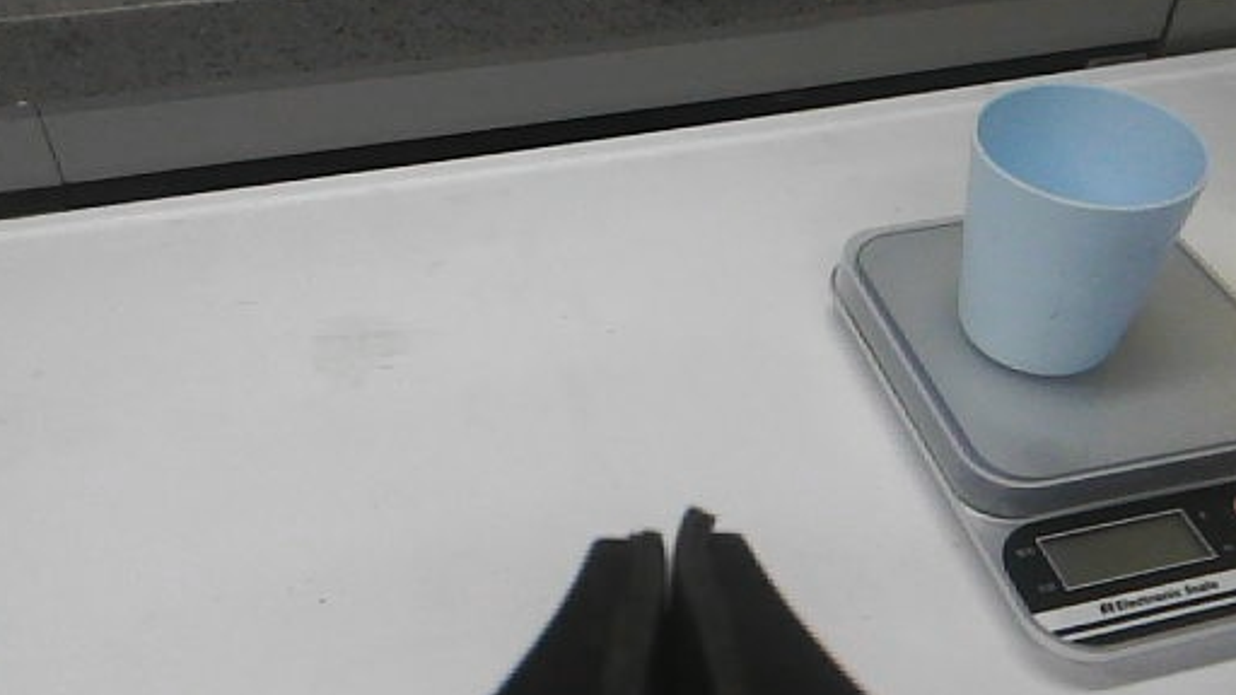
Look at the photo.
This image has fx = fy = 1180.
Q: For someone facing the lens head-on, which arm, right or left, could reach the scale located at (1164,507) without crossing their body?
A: Left
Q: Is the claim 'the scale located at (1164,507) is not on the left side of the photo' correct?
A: Yes
